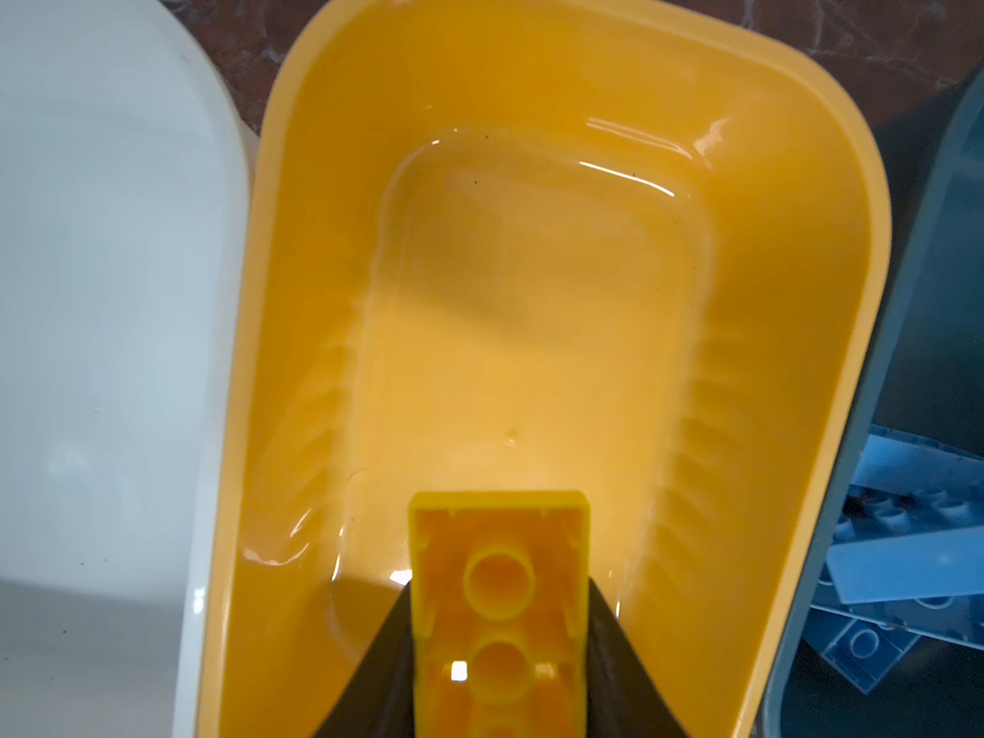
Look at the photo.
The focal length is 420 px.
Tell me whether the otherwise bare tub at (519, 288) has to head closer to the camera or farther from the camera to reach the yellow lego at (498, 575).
closer
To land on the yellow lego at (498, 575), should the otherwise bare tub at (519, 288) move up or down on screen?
down
